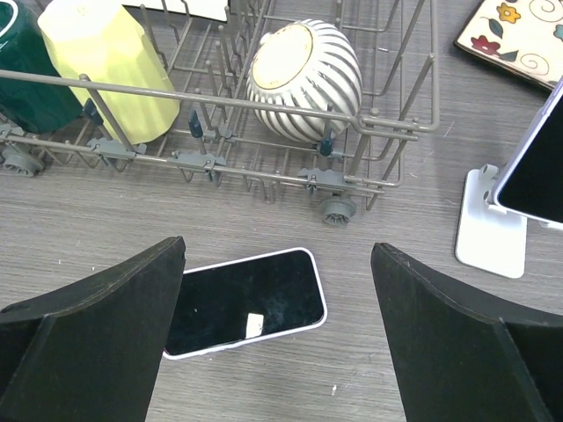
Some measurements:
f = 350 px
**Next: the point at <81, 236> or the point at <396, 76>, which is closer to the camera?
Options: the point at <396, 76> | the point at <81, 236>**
the point at <81, 236>

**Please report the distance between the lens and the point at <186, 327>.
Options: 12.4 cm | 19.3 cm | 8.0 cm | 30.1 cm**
30.1 cm

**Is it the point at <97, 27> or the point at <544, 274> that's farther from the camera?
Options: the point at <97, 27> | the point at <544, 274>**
the point at <544, 274>

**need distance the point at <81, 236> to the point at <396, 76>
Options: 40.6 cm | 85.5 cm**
40.6 cm

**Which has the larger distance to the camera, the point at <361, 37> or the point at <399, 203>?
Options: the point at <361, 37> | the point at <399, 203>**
the point at <361, 37>

